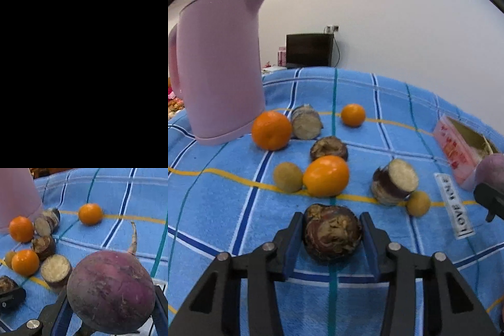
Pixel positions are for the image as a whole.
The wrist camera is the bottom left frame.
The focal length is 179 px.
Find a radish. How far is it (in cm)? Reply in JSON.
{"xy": [110, 292], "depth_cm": 8.2}
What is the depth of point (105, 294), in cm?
8.1
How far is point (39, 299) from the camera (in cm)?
19.6
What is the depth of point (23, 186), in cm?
32.7
